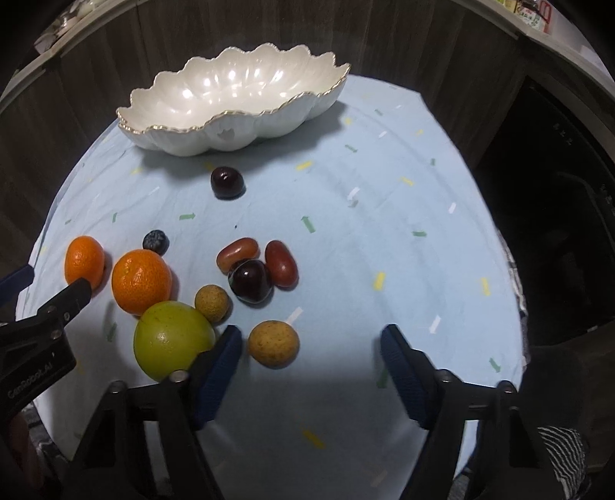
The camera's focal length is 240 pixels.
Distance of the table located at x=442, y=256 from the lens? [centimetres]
16.6 cm.
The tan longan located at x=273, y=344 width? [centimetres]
2.8 cm.
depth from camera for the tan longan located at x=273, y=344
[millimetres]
116 mm.
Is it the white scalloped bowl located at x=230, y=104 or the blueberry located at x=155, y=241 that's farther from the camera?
The white scalloped bowl.
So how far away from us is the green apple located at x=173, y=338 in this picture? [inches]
3.8 in.
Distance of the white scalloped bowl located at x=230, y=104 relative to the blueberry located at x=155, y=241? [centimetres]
23.2 cm.
